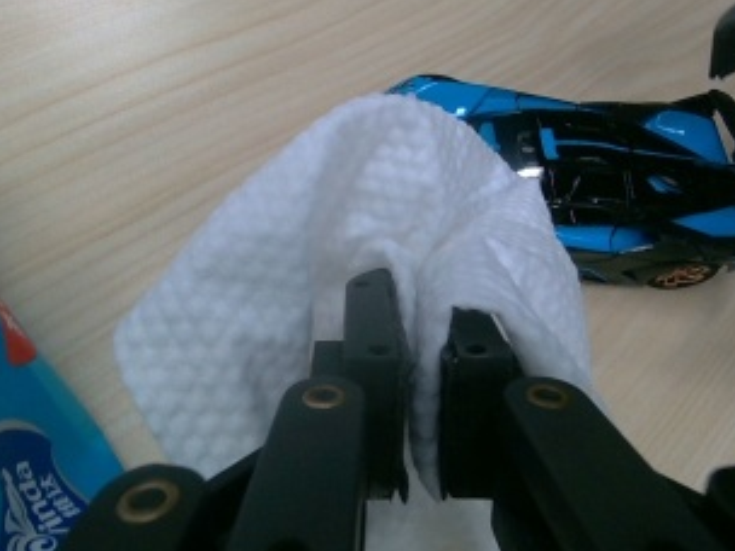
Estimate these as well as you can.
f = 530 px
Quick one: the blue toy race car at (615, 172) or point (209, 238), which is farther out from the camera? The blue toy race car at (615, 172).
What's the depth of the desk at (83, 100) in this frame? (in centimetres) 17.1 cm.
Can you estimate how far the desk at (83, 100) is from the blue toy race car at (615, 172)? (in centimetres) I get 17.5 cm.
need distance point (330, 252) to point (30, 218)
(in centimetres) I'd say 10.4 cm.
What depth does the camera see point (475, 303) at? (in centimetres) Estimated at 8.9 cm.
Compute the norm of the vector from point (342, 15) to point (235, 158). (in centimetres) They're about 8.4 cm apart.
